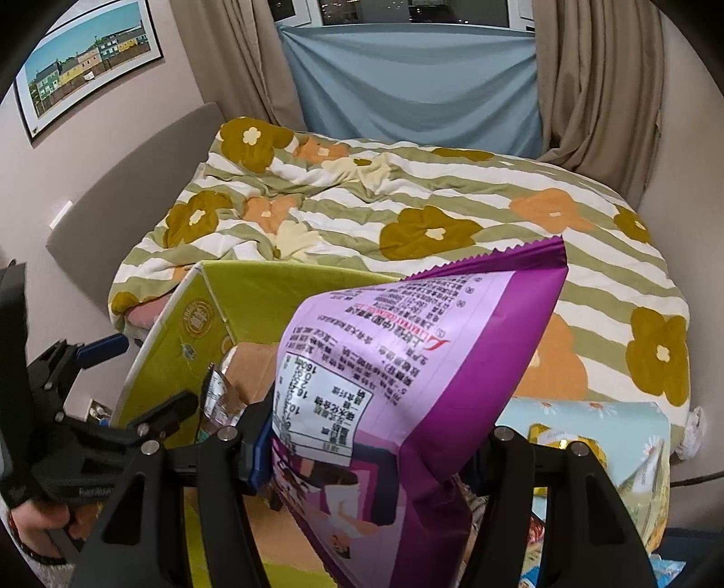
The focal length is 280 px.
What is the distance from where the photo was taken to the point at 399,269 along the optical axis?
600 mm

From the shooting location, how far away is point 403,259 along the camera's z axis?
63.6 centimetres

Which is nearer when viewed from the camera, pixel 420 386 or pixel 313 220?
pixel 420 386

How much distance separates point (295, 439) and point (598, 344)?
642 millimetres

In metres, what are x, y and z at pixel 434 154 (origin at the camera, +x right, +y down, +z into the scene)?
(0.262, -0.559, 0.878)

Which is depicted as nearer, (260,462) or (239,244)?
(260,462)

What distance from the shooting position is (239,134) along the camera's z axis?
0.835m

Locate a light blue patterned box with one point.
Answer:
(611, 434)

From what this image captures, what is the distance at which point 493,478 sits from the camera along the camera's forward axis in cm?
6.2

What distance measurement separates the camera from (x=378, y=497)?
62 millimetres

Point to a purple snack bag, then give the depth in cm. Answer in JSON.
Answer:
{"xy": [407, 385], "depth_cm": 6.4}

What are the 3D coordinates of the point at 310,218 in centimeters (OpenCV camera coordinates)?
(-15.9, -27.1, 80.2)

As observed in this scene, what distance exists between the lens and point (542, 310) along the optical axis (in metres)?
0.061

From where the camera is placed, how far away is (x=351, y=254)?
0.657 m

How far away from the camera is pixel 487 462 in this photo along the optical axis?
0.226 ft

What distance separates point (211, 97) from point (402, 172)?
115.6 centimetres

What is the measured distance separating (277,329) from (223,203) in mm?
756

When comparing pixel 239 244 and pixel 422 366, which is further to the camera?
pixel 239 244

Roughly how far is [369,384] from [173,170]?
134.4 centimetres
